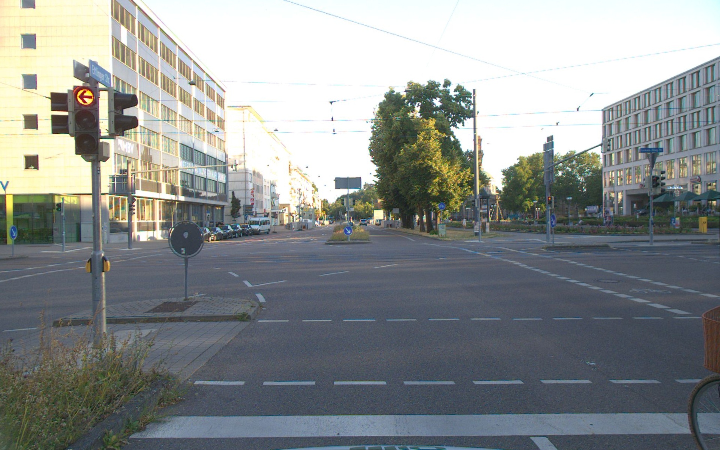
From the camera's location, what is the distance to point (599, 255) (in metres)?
22.7

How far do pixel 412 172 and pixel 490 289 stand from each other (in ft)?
150

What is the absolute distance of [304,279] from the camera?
16.1 meters

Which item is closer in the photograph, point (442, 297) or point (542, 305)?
point (542, 305)

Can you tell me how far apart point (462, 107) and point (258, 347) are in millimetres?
63048

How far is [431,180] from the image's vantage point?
57.3 metres

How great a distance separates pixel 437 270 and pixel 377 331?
1001 centimetres

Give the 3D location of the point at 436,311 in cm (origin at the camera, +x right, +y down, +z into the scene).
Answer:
(125, 153, 1077)

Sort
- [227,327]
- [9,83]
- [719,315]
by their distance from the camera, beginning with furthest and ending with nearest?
1. [9,83]
2. [227,327]
3. [719,315]

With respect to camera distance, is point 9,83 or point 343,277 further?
point 9,83

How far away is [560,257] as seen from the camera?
22.3 m

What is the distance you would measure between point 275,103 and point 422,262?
7434 mm

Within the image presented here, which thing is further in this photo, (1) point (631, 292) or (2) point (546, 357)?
(1) point (631, 292)

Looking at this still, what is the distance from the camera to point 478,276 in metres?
16.8

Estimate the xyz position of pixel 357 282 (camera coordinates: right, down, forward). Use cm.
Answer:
(-20, 149, 1549)

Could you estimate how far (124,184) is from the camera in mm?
45761

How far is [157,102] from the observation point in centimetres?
6577

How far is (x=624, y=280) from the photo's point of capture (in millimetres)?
15638

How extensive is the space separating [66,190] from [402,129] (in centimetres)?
3497

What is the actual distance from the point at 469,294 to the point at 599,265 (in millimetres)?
7899

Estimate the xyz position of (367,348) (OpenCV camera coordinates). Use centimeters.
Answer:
(2, 153, 764)

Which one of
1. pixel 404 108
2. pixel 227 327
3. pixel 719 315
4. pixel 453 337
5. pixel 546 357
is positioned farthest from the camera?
pixel 404 108

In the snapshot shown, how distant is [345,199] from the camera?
46.2 meters
